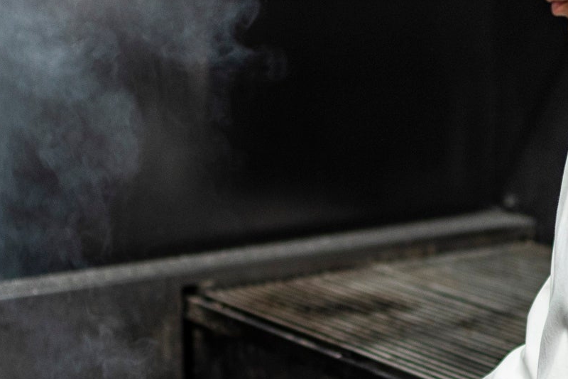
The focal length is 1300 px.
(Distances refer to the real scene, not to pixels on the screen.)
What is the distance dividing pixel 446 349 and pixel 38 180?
31.9 inches

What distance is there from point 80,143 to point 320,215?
58cm

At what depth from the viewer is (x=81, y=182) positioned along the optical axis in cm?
245

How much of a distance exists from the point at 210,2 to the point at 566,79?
2.52ft

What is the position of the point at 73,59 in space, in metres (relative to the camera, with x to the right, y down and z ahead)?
(-0.39, -0.24, 2.41)

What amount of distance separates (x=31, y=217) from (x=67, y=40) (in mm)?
333

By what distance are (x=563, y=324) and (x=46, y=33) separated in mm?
1342

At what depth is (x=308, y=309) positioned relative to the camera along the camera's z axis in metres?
2.41

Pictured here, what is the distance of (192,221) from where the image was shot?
260 cm

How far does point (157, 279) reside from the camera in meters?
2.46

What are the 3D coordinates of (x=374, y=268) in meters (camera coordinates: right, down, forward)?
(0.19, 0.17, 2.70)

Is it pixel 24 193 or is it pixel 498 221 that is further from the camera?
pixel 498 221

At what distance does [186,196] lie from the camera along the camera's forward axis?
2582 millimetres

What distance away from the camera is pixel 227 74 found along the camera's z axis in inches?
102

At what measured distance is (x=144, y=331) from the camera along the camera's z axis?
8.05 ft

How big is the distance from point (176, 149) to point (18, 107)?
35 centimetres

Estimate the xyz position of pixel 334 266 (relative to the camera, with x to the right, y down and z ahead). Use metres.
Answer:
(0.11, 0.16, 2.68)

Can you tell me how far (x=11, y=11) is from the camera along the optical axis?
2331 millimetres

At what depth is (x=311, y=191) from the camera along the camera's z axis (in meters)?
2.75
